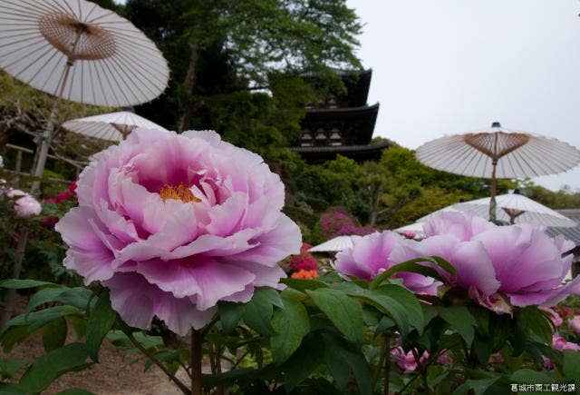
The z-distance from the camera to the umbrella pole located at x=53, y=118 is 431.0 cm.
